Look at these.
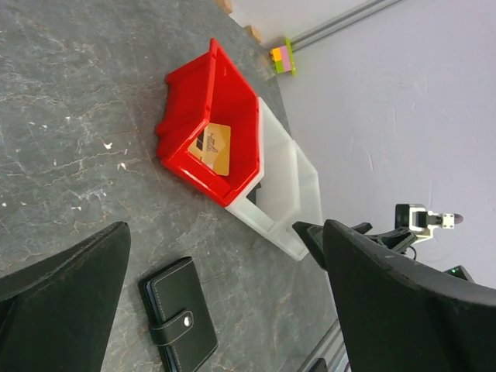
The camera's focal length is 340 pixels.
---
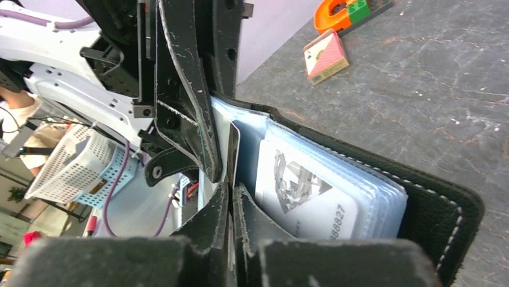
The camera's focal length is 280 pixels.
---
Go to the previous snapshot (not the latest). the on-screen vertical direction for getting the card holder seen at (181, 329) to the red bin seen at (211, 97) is up
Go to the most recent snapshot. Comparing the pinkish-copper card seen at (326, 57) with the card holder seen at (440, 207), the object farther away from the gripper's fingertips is the pinkish-copper card.
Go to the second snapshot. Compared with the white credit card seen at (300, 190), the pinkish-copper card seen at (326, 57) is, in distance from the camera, farther.
